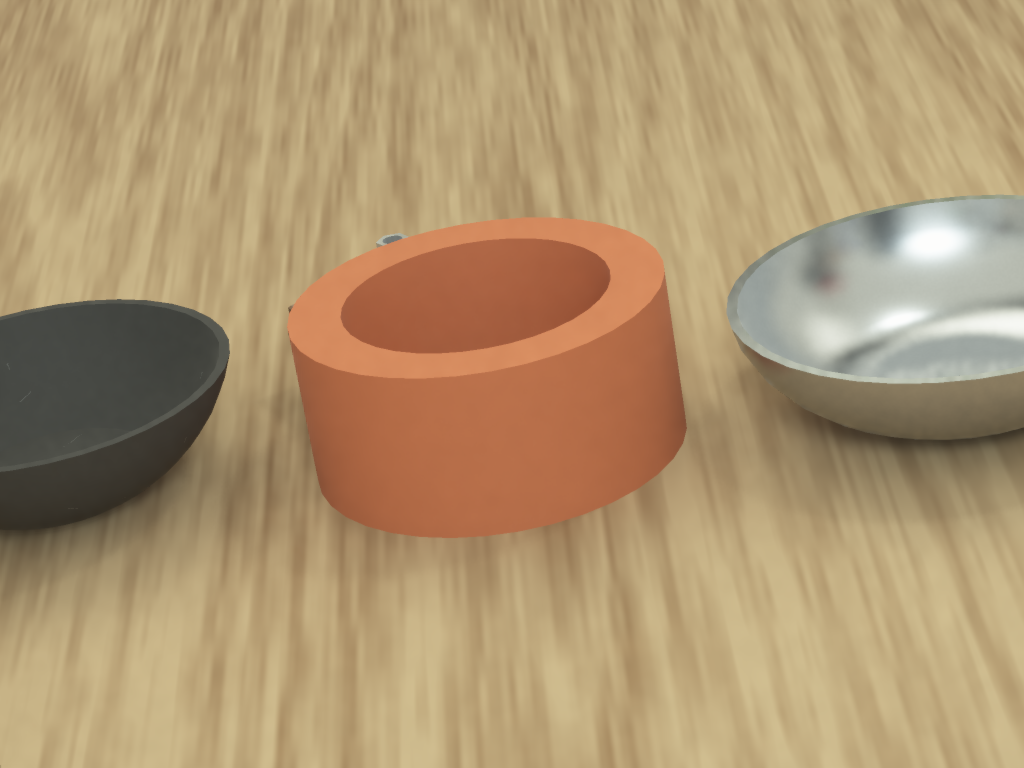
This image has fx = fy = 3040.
1. i need the depth for point 255,100
Tell me briefly.
Its depth is about 117.0 cm.
2. Let me know the depth of point 432,391. Tell me briefly.
80.0 cm or so.
3. Give the 3D distance separating point 39,386 and point 716,714. Tell me briefly.
Roughly 28.7 cm in a straight line.
4. Does point 318,354 fall at a range of less than 30 cm from the camera? Answer yes or no.
No.
5. quick q: point 167,134 farther from cam than point 716,714? Answer yes or no.
Yes.
6. Please tell me the depth of point 284,334 as seen from the camera. Tell me briefly.
Its depth is about 96.1 cm.
7. Find the depth of point 39,386. Tell me briefly.
Its depth is about 91.7 cm.
